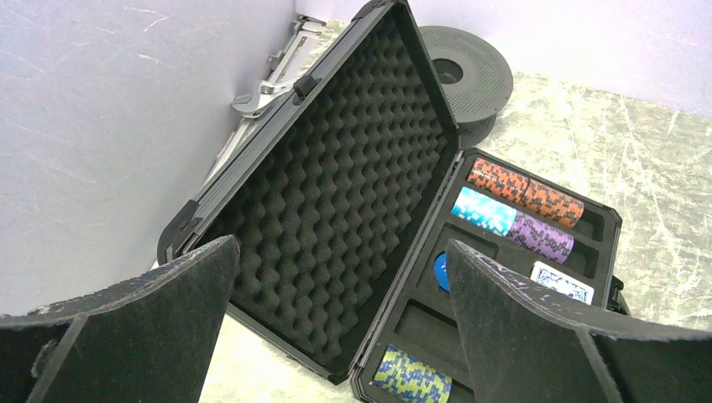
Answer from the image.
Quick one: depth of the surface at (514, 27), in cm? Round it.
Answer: 59 centimeters
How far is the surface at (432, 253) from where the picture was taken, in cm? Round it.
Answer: 42 centimeters
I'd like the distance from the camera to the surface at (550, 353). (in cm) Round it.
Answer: 7 centimeters
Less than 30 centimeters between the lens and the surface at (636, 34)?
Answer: no
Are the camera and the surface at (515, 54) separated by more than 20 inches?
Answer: yes
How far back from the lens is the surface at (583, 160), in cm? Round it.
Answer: 55 centimeters
